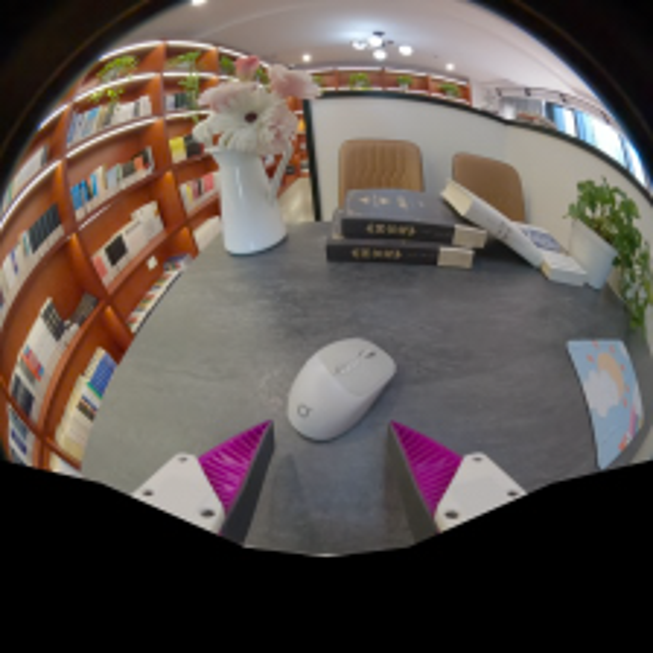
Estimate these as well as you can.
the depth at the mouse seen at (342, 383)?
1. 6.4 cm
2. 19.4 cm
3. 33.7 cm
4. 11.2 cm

2

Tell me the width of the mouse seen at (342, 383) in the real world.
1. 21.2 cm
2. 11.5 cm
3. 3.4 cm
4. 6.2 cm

4

